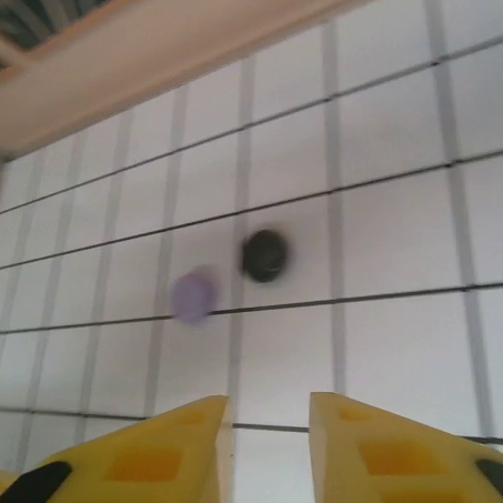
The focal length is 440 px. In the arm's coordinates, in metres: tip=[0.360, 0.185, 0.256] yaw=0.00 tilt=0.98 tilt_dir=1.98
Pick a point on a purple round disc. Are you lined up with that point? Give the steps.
Purple round disc: at (192, 291)
Going straight down, the gripper lands at: (466, 428)
Offset right in the picture: about -0.219 m
Offset up in the picture: about 0.130 m
Picture right, in the arm's axes = (cos(yaw), sin(yaw)) = (cos(0.00), sin(0.00)) = (1.000, 0.000)
Picture up, in the arm's axes = (-sin(yaw), cos(yaw)) = (0.000, 1.000)
Move = offset right * picture right + offset up * picture up = -0.219 * (1.000, 0.000) + 0.130 * (0.000, 1.000) = (-0.219, 0.130) m
New position = tip + move = (0.360, 0.185) + (-0.219, 0.130) = (0.141, 0.315) m
Length of the move = sqrt((-0.219)^2 + 0.130^2) = 0.255 m
Lined up (within 0.02 m)? 0.255 >= 0.02, so no
